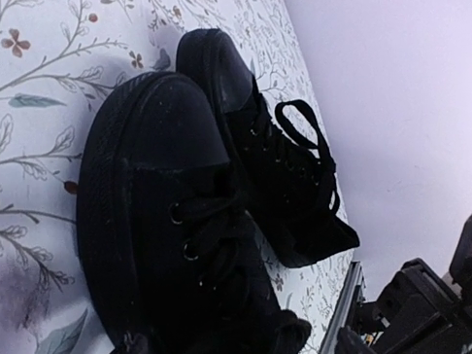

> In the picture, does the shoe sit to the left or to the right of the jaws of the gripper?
right
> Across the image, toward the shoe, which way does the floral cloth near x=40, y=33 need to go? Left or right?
right
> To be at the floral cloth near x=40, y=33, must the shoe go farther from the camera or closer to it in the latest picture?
closer
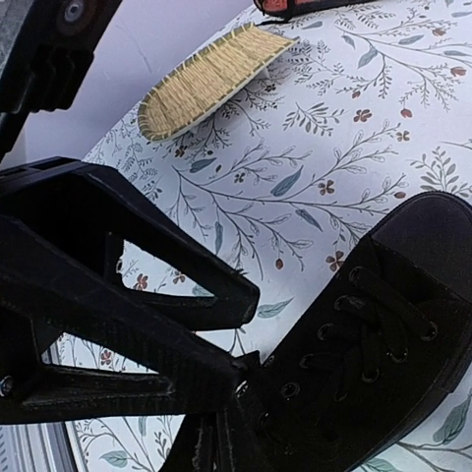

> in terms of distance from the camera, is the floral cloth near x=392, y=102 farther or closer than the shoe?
farther
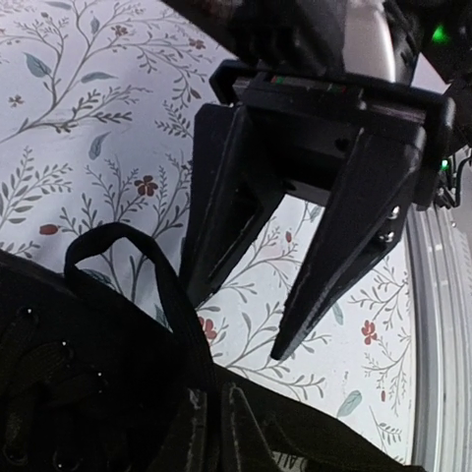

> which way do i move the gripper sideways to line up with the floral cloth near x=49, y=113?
left
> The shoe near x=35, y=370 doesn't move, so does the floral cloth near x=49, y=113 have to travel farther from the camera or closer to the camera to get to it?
closer
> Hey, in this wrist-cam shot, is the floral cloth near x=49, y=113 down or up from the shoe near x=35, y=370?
up
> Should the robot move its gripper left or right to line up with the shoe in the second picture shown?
right
